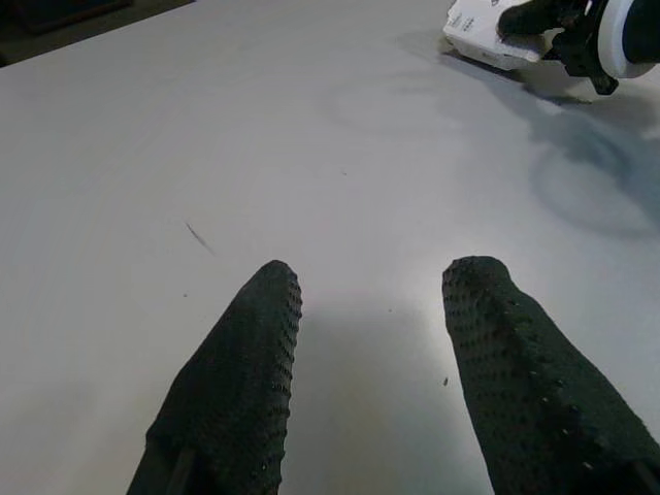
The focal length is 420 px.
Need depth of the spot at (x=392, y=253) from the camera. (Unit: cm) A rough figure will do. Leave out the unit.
22

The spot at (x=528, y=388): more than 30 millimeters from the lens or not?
yep

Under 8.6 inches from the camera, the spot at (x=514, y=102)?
nope

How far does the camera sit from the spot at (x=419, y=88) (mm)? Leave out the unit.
350

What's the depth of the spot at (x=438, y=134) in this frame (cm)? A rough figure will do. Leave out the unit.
30

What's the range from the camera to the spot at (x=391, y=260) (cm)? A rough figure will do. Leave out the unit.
22

